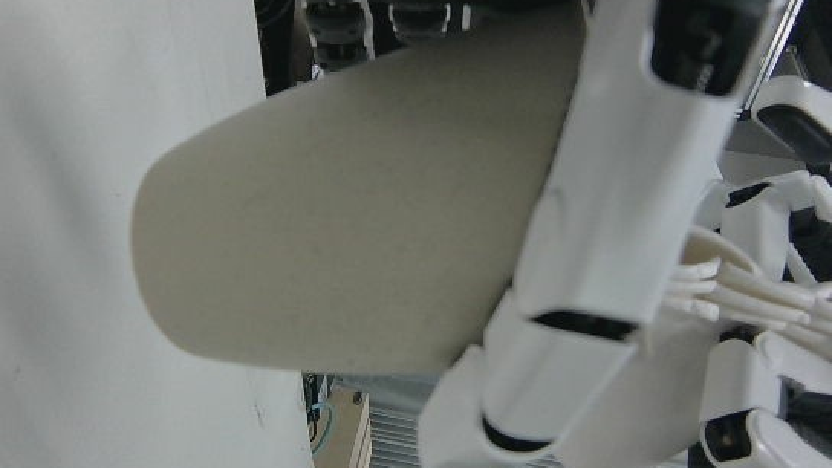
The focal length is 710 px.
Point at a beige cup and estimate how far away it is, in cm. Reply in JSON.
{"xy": [355, 248], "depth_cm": 11.5}
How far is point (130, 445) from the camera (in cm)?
52.0
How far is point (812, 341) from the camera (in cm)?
17.1
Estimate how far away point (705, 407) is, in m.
0.163
